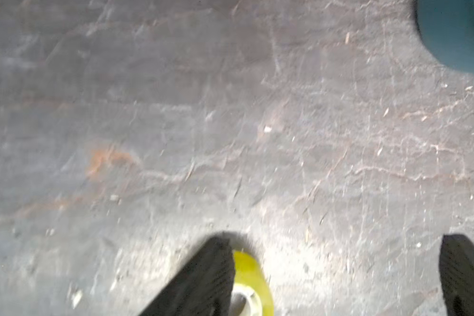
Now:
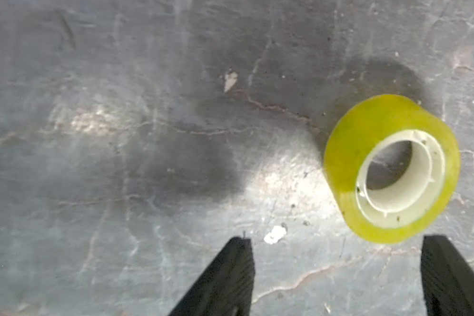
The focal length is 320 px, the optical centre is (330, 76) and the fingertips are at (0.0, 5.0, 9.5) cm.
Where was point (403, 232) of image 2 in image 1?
out of view
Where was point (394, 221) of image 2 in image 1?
out of view
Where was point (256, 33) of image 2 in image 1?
[90, 258]
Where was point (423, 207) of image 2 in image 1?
out of view
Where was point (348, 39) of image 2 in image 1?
[167, 232]
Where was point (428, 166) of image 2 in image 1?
[250, 305]
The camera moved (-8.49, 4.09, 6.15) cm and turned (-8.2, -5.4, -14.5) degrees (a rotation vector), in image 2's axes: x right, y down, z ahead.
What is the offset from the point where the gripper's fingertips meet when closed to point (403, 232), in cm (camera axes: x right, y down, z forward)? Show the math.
Match in image 1: out of view, so can't triangulate
Depth by eye ≈ 11.9 cm
Right of the camera ≈ 2.7 cm
Down from the camera ≈ 5.4 cm
From the fingertips = (right, down, depth) - fingertips = (2.7, 5.4, 11.9) - (0.0, 5.0, 9.5) = (2.7, 0.4, 2.4) cm
Would closing now pinch that exact spot? no
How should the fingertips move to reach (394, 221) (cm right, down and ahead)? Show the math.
Match in image 1: out of view, so can't triangulate
Depth by eye ≈ 11.8 cm
Right of the camera ≈ 2.4 cm
Down from the camera ≈ 5.0 cm
From the fingertips = (right, down, depth) - fingertips = (2.4, 5.0, 11.8) - (0.0, 5.0, 9.5) = (2.4, 0.0, 2.3) cm
Would closing now pinch that exact spot? no
